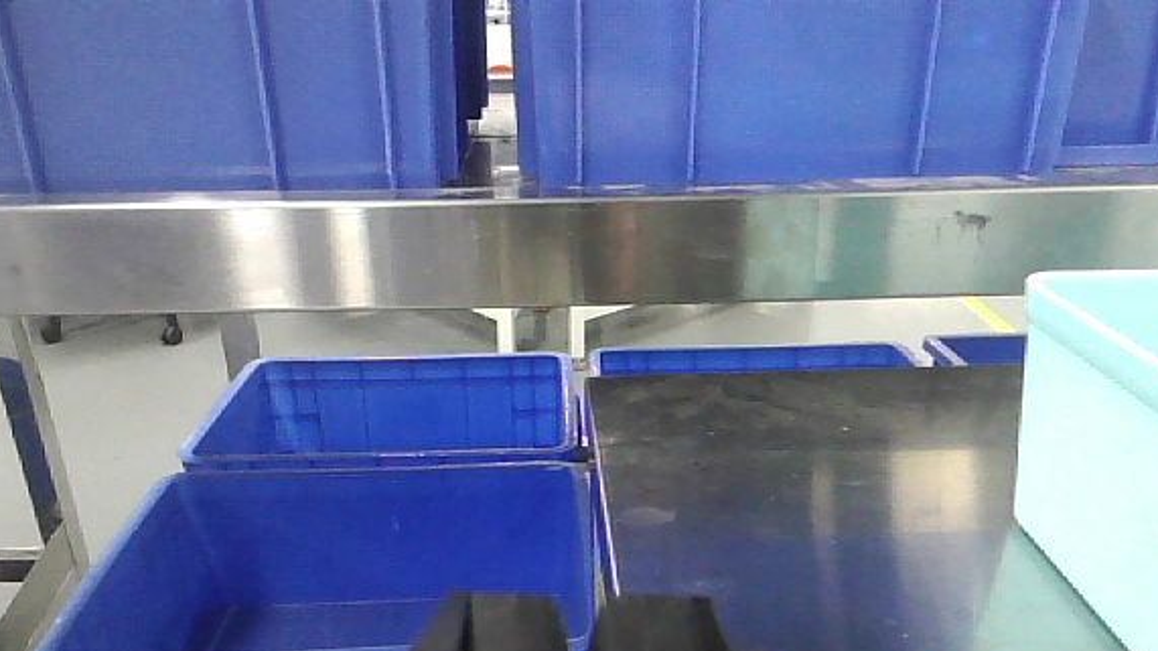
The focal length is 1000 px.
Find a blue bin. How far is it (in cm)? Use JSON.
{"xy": [670, 92], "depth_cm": 58.1}
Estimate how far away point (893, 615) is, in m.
0.363
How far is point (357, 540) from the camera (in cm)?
104.2
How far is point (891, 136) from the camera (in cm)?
59.8
